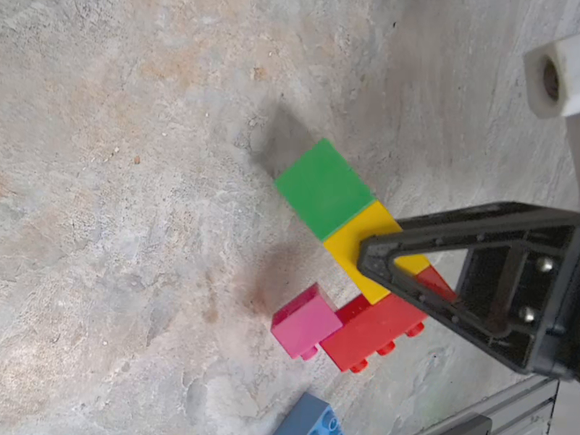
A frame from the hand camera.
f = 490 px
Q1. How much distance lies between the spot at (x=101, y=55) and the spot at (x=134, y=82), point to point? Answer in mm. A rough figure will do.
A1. 19mm

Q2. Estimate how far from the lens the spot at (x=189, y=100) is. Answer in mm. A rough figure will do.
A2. 233mm

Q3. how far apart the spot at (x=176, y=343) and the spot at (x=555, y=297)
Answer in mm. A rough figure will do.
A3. 164mm

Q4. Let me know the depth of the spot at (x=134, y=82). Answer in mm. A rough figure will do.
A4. 208mm

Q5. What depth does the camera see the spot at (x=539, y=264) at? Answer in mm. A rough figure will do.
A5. 257mm

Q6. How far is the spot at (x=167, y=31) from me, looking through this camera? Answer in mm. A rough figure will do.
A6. 218mm

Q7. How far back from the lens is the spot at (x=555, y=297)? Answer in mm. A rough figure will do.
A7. 250mm

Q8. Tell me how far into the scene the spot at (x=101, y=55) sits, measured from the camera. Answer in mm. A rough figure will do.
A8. 193mm

